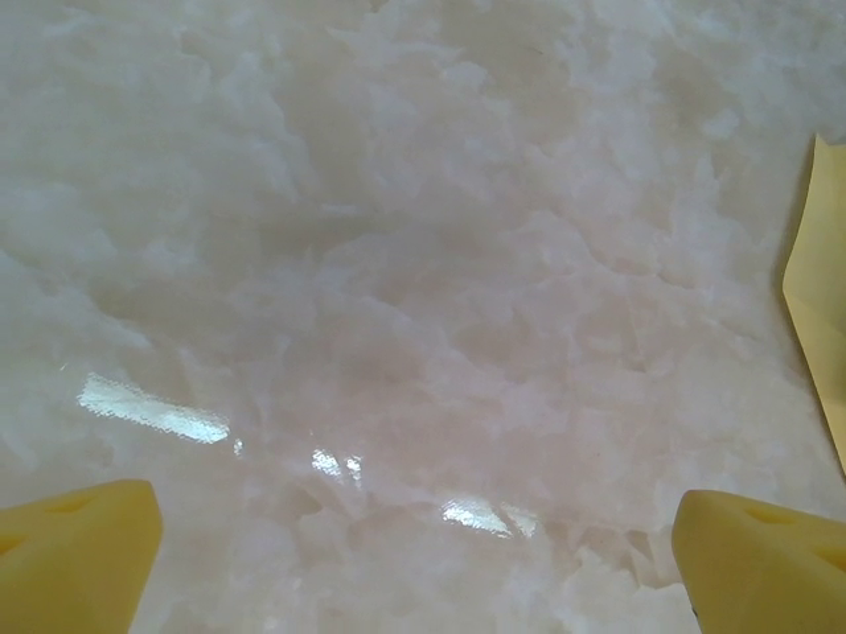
Query: With 0.3 m more along my pointing direction, would I still be short of the yellow paper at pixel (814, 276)? Return a boolean.
Result: false
Query: right of the claw: the yellow paper? Return a boolean.
Result: true
